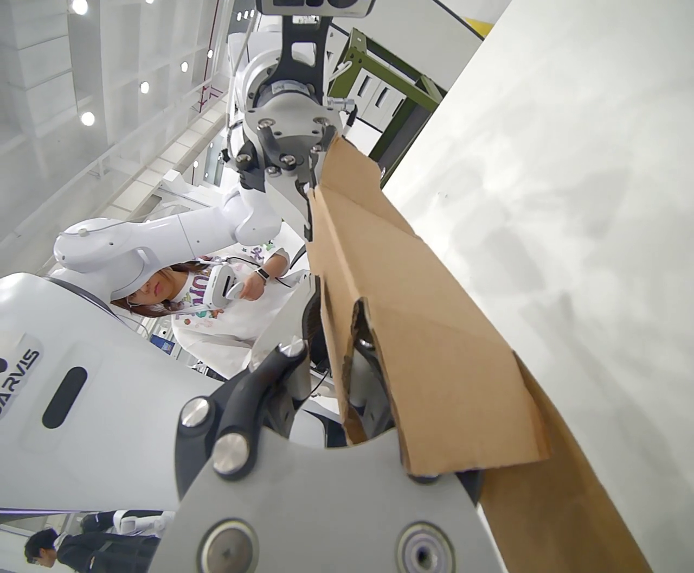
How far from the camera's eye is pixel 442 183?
0.399 m

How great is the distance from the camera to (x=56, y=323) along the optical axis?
292 mm

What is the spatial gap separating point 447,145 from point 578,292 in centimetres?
31.0

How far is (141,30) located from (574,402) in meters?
6.160

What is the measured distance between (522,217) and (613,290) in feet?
0.365

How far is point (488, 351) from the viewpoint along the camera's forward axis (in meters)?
0.093

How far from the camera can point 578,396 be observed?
17.4 centimetres

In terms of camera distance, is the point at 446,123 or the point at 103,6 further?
the point at 103,6

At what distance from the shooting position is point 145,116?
4.629 m

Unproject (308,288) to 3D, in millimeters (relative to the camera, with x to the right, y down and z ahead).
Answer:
(-13, 8, 111)

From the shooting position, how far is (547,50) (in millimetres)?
270

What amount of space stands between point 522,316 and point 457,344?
0.645ft

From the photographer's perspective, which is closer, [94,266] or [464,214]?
[464,214]

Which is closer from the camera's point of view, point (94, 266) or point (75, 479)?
point (75, 479)

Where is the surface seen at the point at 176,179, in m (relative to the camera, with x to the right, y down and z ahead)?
(-3.049, -1.699, 4.781)

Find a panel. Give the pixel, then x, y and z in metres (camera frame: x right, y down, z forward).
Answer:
(423, 325), at (0.029, 0.019, 0.088)

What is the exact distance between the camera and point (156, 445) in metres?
0.336

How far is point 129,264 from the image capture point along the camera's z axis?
1.422 ft
